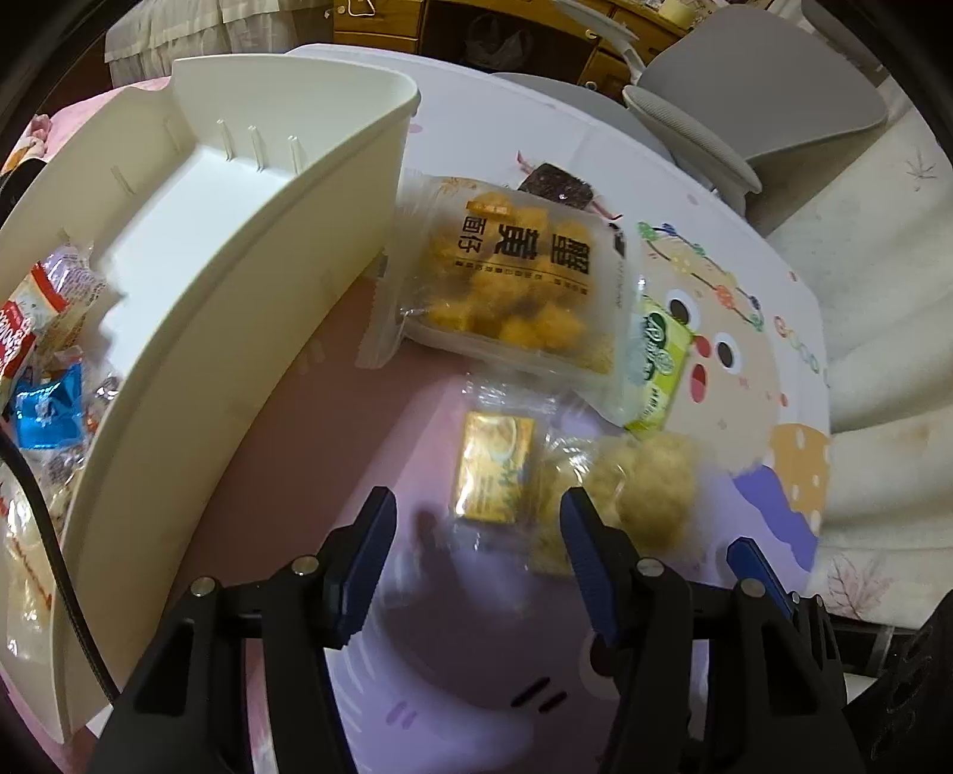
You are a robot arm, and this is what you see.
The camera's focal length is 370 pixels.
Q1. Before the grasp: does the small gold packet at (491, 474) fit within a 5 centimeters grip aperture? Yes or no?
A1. yes

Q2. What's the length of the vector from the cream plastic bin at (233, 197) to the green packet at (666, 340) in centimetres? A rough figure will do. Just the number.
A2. 27

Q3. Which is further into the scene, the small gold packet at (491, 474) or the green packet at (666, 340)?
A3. green packet

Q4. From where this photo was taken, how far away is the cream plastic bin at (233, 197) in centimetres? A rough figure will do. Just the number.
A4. 16

